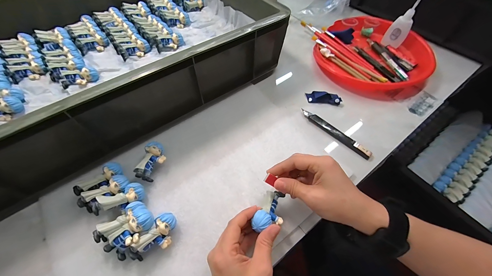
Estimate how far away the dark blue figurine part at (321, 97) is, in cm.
42.0
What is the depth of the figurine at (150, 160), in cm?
33.2
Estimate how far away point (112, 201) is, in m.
0.272
